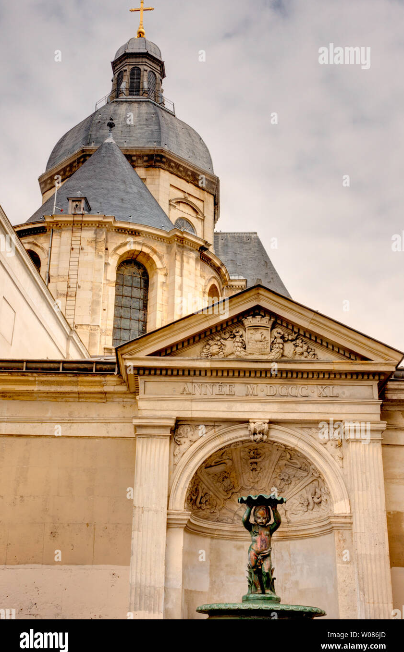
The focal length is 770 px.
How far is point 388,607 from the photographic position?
15438mm

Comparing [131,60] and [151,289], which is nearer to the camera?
[151,289]

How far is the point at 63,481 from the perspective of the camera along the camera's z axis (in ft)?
56.1

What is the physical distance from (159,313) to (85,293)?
11.3ft

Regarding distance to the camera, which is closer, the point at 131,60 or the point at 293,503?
the point at 293,503

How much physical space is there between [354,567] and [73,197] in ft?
82.3

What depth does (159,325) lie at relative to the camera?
3422 cm

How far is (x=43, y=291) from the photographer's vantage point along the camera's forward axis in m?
26.6

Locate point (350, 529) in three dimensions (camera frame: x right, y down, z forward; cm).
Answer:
(311, 427, 1620)

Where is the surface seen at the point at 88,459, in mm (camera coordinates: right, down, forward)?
(-2535, 2975, 17289)

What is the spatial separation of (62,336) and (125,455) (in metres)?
13.0

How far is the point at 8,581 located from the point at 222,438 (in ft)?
17.7

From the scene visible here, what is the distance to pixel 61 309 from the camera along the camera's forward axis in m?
33.1

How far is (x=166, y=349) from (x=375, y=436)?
497 cm

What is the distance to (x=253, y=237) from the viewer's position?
52.0 metres

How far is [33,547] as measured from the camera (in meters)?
16.5

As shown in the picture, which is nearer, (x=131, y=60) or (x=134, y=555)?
(x=134, y=555)

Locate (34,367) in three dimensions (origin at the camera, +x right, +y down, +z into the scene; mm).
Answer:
(-3918, 977, 18079)

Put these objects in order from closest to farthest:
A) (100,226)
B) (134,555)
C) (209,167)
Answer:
1. (134,555)
2. (100,226)
3. (209,167)

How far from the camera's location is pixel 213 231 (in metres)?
48.2

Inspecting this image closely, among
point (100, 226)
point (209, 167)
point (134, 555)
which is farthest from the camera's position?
point (209, 167)

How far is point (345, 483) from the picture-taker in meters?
16.6

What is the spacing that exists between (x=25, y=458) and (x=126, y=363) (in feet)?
10.4
